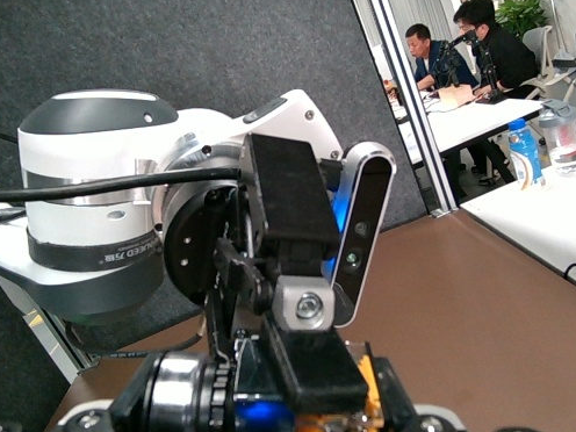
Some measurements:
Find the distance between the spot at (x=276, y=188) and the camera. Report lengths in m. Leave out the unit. 0.16
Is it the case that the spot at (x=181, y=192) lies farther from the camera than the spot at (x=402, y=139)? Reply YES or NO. NO
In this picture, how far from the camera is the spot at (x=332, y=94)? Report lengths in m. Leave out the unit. 1.27
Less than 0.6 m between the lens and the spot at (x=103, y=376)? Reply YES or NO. NO
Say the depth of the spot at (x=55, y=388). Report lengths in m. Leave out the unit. 1.29
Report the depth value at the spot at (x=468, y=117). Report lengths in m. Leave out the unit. 2.30
